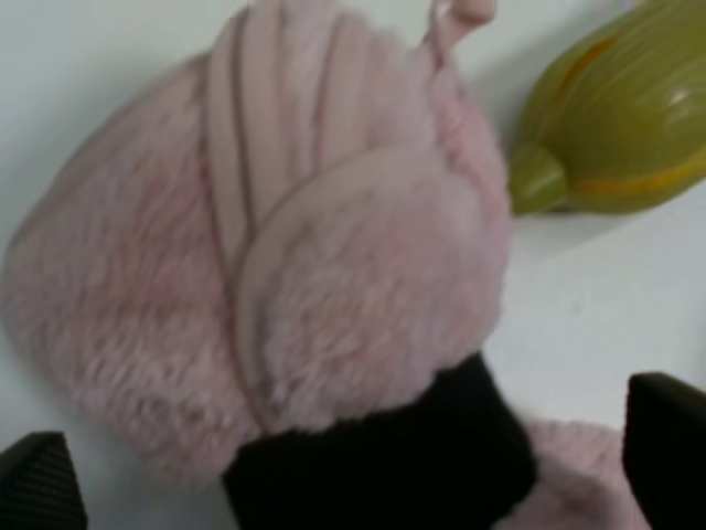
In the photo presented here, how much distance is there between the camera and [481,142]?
0.127 meters

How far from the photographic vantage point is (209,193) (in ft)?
0.340

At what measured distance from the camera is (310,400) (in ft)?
0.350

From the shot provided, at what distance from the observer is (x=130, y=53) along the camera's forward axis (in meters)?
0.166

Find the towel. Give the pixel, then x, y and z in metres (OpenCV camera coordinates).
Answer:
(331, 276), at (-0.003, 0.002, 0.101)

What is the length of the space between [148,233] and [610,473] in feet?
0.349

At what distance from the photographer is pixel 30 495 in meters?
0.098

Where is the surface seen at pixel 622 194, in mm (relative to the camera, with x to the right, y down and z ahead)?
(66, -16, 164)

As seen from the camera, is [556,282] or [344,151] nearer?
[344,151]

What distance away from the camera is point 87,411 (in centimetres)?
11.7

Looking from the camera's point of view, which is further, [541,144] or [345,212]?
[541,144]

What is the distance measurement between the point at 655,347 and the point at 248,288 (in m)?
0.131

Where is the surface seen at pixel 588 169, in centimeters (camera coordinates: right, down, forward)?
(5.7, -2.2, 16.2)

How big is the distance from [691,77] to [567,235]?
5.0 cm

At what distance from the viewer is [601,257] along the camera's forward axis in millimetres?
187

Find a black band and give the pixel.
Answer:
(387,463)

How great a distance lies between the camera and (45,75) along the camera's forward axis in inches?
6.31

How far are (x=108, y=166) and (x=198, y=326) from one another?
29 mm

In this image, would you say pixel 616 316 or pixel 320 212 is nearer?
pixel 320 212
